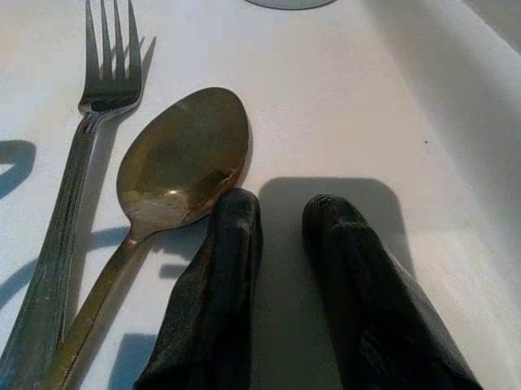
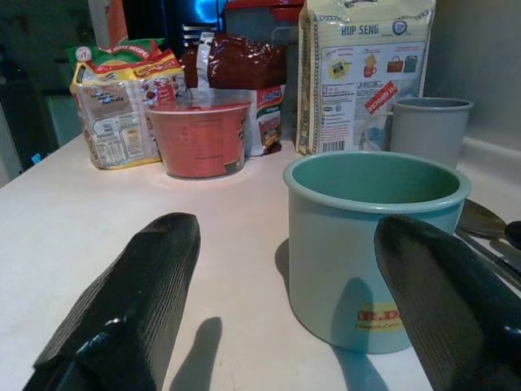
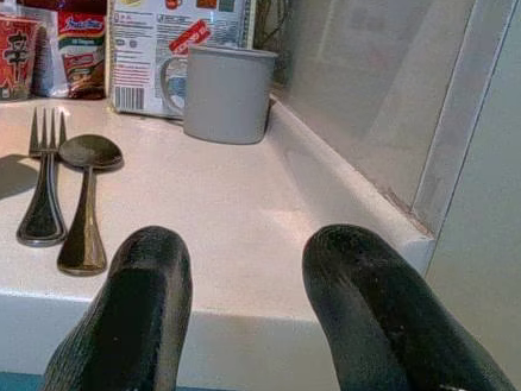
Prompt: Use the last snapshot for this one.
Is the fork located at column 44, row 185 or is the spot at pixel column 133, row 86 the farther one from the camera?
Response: My answer is the spot at pixel column 133, row 86.

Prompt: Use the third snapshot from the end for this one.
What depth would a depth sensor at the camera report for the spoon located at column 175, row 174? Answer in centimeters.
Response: 10.2 cm or so.

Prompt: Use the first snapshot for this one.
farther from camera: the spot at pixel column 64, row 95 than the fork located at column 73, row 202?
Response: yes

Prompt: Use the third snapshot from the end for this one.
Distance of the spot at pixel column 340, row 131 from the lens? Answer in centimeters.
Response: Approximately 12.5 cm.

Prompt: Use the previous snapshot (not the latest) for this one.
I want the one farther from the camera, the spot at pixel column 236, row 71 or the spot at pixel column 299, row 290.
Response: The spot at pixel column 236, row 71 is deeper.

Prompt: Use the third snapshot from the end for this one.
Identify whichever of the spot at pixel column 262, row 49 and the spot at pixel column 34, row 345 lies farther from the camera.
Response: The more distant is the spot at pixel column 262, row 49.

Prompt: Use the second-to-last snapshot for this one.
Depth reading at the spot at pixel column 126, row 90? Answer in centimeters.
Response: 42.8 cm or so.

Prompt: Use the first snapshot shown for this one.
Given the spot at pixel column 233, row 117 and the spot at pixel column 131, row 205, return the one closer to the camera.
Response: It's the spot at pixel column 131, row 205.

